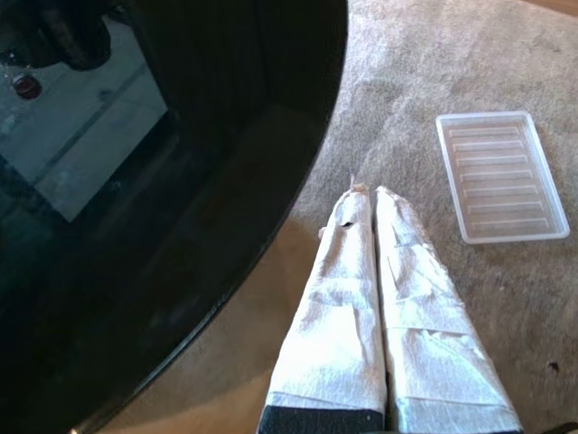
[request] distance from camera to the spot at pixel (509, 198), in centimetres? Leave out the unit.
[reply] 84.8
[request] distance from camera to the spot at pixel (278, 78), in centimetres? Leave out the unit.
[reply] 41.8
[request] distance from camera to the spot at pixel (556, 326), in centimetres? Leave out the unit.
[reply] 73.7
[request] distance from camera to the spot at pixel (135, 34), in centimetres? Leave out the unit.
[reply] 45.8
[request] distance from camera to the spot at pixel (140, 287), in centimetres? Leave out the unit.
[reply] 33.2
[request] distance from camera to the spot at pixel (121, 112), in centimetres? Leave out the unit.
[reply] 41.4
